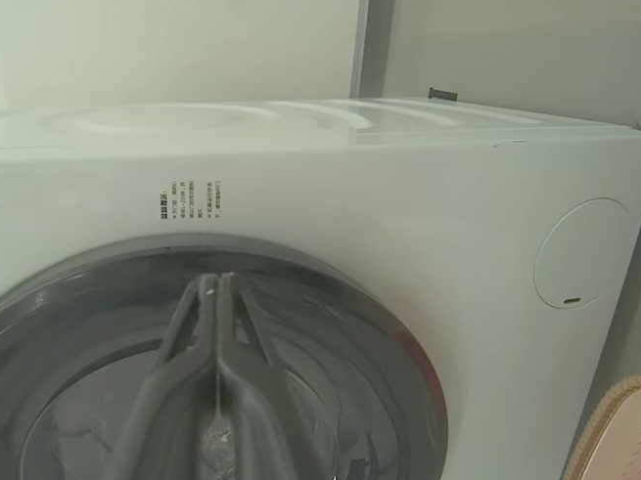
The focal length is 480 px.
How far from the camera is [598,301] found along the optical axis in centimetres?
52.9

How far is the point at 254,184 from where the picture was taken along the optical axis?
0.385 metres

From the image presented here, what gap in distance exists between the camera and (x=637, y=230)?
1.691 feet

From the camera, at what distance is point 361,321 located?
410 mm

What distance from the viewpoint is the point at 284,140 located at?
41.7cm

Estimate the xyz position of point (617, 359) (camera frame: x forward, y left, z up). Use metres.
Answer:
(0.566, -0.320, -0.132)

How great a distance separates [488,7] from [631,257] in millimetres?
421

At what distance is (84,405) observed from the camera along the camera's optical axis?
0.410m

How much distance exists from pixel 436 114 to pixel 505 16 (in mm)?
237

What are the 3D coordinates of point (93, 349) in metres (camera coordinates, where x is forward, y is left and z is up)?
(0.373, 0.190, -0.091)

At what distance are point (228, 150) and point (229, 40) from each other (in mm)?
601

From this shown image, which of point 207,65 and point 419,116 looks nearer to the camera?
point 419,116

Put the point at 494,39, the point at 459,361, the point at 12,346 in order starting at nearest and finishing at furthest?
the point at 12,346 < the point at 459,361 < the point at 494,39

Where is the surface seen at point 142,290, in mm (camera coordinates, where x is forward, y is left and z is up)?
(358, 139, -39)

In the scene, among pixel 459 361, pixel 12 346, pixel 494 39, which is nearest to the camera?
pixel 12 346

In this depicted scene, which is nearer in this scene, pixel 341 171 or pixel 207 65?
pixel 341 171

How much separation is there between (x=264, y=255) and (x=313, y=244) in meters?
0.054

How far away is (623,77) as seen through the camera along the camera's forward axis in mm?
568

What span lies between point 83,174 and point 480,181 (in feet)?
1.084

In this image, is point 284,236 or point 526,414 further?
point 526,414

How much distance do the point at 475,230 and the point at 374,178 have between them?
0.112 meters

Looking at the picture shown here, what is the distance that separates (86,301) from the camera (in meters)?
0.348

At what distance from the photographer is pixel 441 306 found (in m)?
0.473
